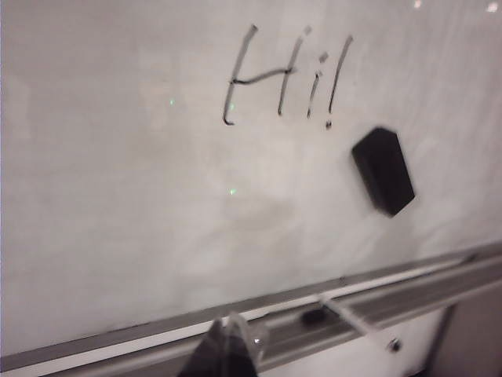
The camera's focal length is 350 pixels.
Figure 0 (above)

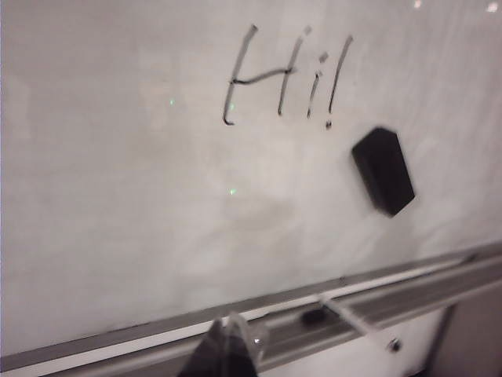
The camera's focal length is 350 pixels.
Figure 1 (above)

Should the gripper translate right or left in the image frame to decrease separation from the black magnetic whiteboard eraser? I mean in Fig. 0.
right
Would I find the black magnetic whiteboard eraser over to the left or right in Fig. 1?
right
